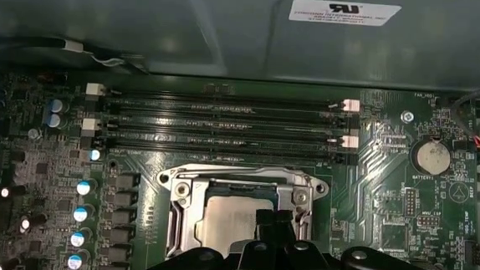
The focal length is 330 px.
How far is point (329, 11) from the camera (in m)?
0.097
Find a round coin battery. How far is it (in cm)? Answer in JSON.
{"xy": [431, 157], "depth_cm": 19.6}
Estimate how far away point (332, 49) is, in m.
0.138
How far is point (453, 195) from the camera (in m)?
0.200
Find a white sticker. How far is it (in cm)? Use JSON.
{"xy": [344, 10], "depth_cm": 9.6}
